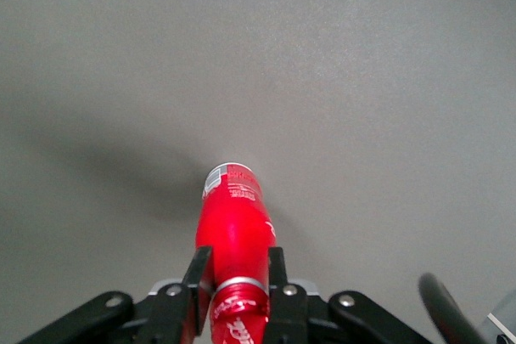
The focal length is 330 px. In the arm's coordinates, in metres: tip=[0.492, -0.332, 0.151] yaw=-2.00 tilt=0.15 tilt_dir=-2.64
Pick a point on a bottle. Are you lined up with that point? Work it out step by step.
Bottle: pixel (232, 220)
Where the gripper would land: (236, 264)
Gap right in the image ≈ -0.001 m
Gap up in the image ≈ 0.009 m
Image right, in the arm's axes = (cos(yaw), sin(yaw)) = (cos(-2.00), sin(-2.00)) = (-0.416, -0.909)
Image up, in the arm's axes = (-sin(yaw), cos(yaw)) = (0.909, -0.416)
Move = gap right × image right + gap up × image up = -0.001 × (-0.416, -0.909) + 0.009 × (0.909, -0.416) = (0.009, -0.003) m
Target = tip + move = (0.492, -0.332) + (0.009, -0.003) = (0.501, -0.335) m
Distance to move = √(0.009² + (-0.003)²) = 0.009 m
Lined up (within 0.02 m)? 0.009 < 0.02, so yes
